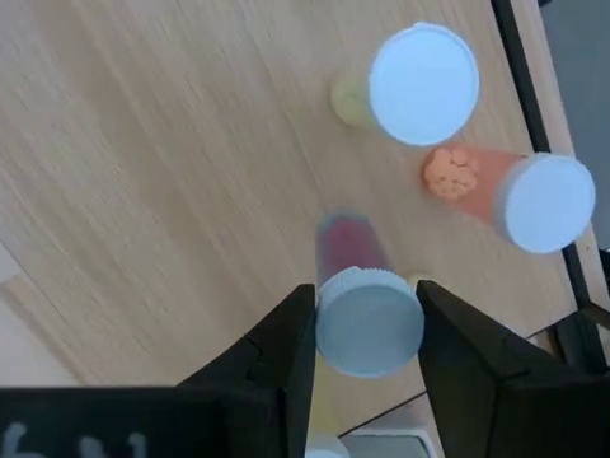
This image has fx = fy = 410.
> What is the distance between the camera and the shelf seen at [139, 191]?
approximately 149 mm
> How far into the scene is the point at [36, 253], counting from the camera?
approximately 150 mm
> depth check: the yellow-green vial seen at [417, 87] vs the point at [54, 136], which is farther
the point at [54, 136]
> Depth reading at the point at [87, 183]?
approximately 146 mm
